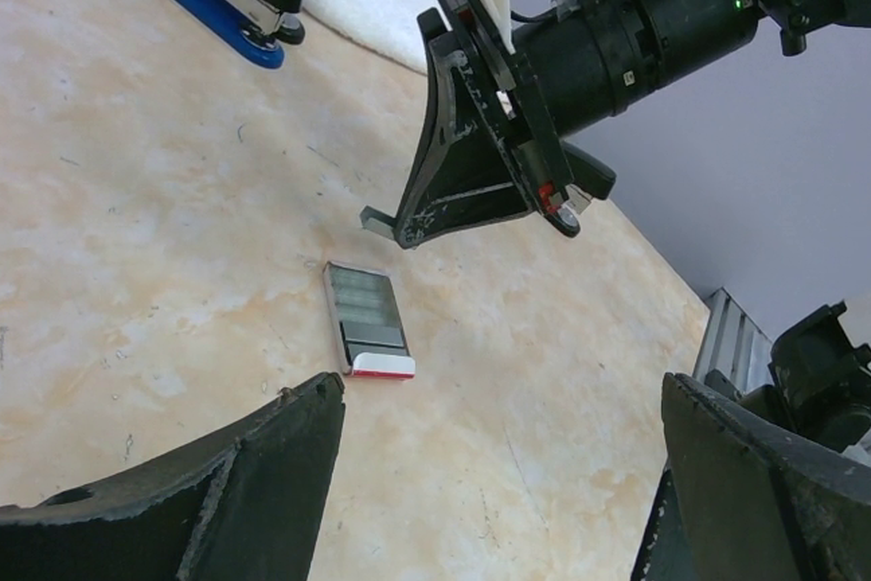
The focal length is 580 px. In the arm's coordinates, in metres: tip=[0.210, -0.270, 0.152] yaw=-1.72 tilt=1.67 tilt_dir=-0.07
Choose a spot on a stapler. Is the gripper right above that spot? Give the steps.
Stapler: pixel (250, 16)
Going straight down, the gripper lands at: (291, 576)
Gap right in the image ≈ -0.139 m
Gap up in the image ≈ 0.329 m
Image right, in the arm's axes = (cos(yaw), sin(yaw)) = (cos(-1.72), sin(-1.72)) = (-0.149, -0.989)
Image up, in the arm's axes = (-sin(yaw), cos(yaw)) = (0.989, -0.149)
Move = gap right × image right + gap up × image up = -0.139 × (-0.149, -0.989) + 0.329 × (0.989, -0.149) = (0.346, 0.088) m
Target = tip + move = (0.210, -0.270) + (0.346, 0.088) = (0.556, -0.182) m
Length of the move = √(0.346² + 0.088²) = 0.357 m
Lined up (within 0.02 m)? 0.357 ≥ 0.02, so no
